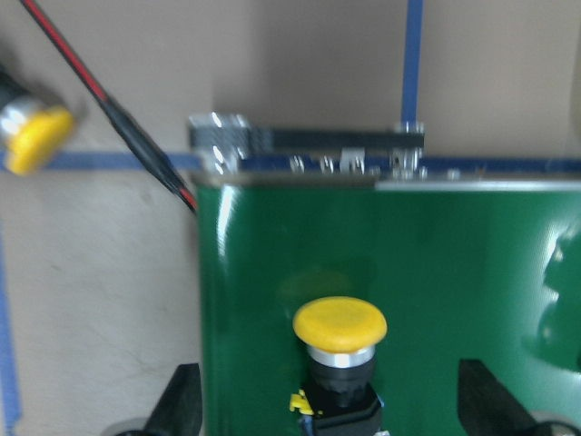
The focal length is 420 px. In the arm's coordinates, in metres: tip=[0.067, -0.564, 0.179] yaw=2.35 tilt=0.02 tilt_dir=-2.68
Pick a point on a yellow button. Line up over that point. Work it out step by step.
Yellow button: at (336, 324)
Spot straight below the gripper: (308, 269)
Offset right in the image ≈ 0.011 m
Offset up in the image ≈ -0.003 m
Image right, in the arm's axes = (cos(yaw), sin(yaw)) = (cos(2.35), sin(2.35)) = (-0.703, 0.711)
Image up, in the arm's axes = (-sin(yaw), cos(yaw)) = (-0.711, -0.703)
Move = offset right × image right + offset up × image up = 0.011 × (-0.703, 0.711) + (-0.003) × (-0.711, -0.703) = (-0.006, 0.010) m
New position = tip + move = (0.067, -0.564) + (-0.006, 0.010) = (0.061, -0.554) m
Length of the move = √((-0.006)² + 0.010²) = 0.012 m
Lined up before the move (within 0.02 m)? 0.012 < 0.02, so yes
